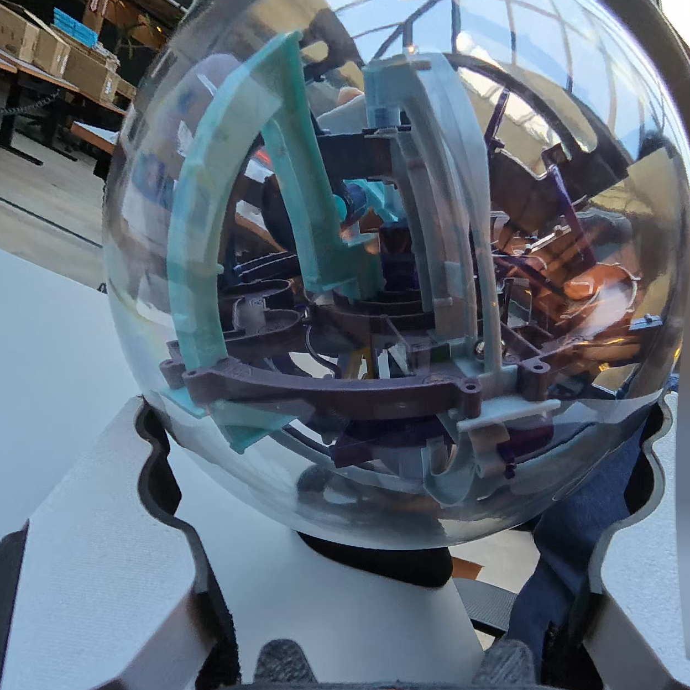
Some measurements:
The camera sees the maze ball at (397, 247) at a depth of 3.6 inches.
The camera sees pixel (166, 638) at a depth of 2.4 inches.
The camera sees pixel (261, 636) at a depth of 11.5 inches.
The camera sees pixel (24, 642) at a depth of 2.5 inches.
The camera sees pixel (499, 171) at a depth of 3.5 inches.
